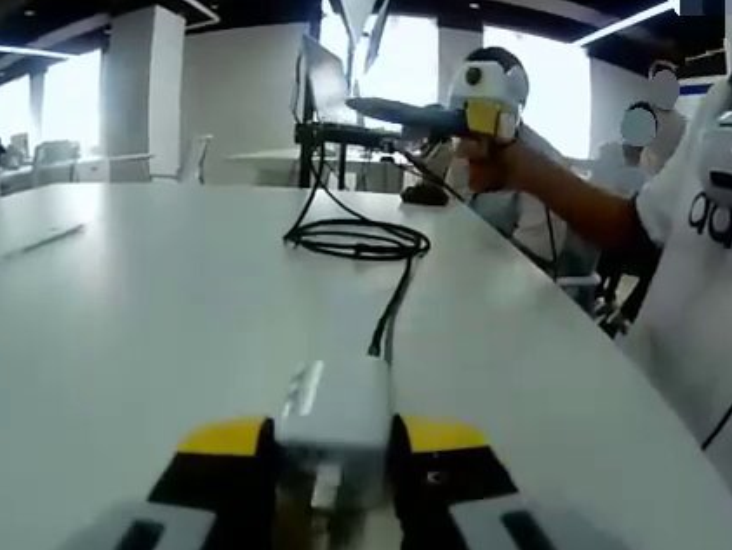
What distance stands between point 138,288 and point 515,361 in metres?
0.27

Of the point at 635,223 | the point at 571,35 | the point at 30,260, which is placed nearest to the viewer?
the point at 30,260

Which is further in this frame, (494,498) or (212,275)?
(212,275)

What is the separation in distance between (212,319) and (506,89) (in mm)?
364

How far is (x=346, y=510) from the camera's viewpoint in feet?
0.30

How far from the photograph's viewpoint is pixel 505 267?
0.35 metres

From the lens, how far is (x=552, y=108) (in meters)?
4.56

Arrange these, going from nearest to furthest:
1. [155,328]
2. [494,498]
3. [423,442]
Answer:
[494,498] → [423,442] → [155,328]

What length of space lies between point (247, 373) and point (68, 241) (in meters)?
0.34

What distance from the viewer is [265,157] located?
216.5 centimetres

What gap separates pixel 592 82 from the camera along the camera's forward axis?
14.501 ft

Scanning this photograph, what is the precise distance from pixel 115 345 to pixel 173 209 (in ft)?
1.33

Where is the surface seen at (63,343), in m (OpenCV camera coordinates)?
(-0.177, 0.046, 0.161)

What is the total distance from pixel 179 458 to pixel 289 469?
0.100 ft

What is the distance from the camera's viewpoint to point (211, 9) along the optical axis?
361.4 centimetres

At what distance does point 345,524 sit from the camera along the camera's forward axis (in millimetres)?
90

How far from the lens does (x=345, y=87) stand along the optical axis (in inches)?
40.35

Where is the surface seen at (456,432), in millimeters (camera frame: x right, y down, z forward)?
(27, 46, 98)

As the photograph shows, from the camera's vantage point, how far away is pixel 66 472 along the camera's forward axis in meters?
0.09

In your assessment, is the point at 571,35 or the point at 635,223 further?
the point at 571,35

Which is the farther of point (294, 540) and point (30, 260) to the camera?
point (30, 260)

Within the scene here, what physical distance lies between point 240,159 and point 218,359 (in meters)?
2.26

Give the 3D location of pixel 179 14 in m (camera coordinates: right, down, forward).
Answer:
(-2.465, -3.554, 3.592)
